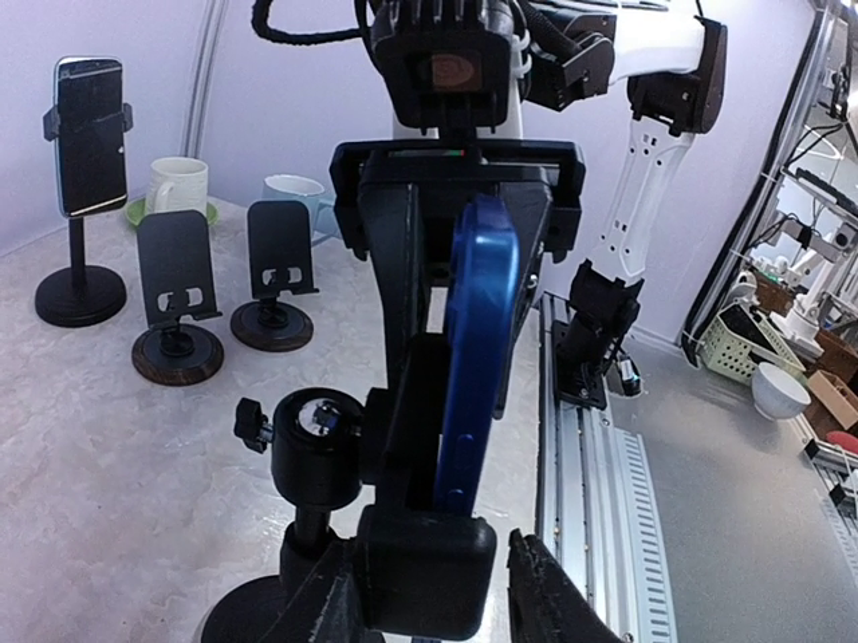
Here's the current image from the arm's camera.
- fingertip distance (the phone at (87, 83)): 44.6 centimetres
